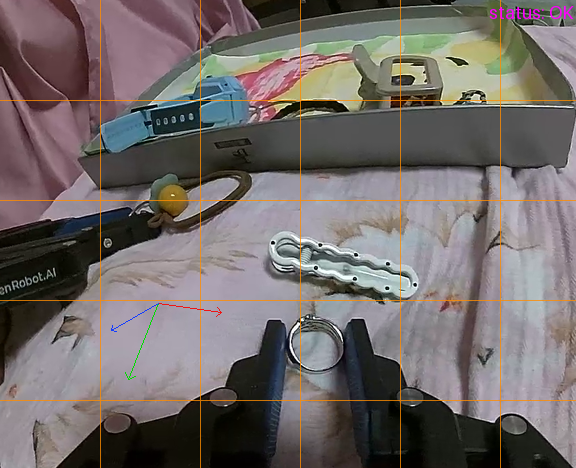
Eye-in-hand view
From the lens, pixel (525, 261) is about 9.8 cm away.
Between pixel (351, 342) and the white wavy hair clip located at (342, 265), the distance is 3.4 cm.
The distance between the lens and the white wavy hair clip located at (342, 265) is 12.7 cm.
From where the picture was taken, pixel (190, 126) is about 21.6 cm away.
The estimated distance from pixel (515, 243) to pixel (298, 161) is 11.8 cm.
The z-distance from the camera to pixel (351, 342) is 10.1 cm.
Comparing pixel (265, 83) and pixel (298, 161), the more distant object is pixel (265, 83).
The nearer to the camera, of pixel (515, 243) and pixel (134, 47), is pixel (515, 243).
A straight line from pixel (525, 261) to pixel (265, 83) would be 27.6 cm long.
